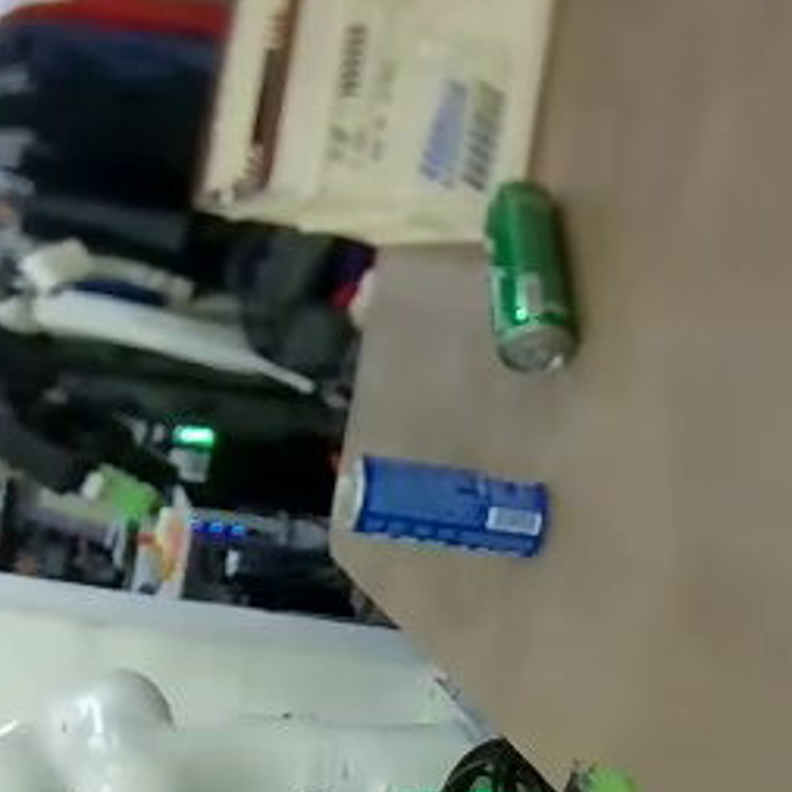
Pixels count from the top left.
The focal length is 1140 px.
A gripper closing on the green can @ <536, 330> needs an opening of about 51 millimeters.
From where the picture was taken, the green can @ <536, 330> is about 679 millimeters away.
